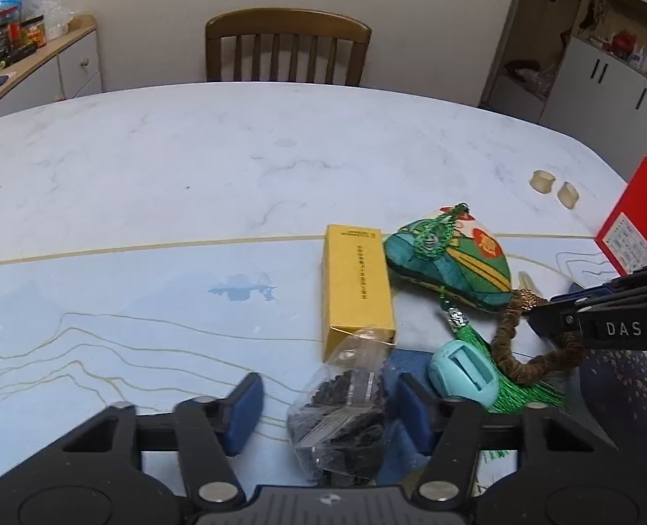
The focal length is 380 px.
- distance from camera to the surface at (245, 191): 27.8 cm
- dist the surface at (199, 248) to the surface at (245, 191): 6.8 cm
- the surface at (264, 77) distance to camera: 101.3 cm
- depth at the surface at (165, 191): 26.7 cm
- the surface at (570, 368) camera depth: 19.6 cm
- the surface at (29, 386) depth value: 14.5 cm
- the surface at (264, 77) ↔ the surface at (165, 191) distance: 89.9 cm
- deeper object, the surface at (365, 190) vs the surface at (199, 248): the surface at (365, 190)
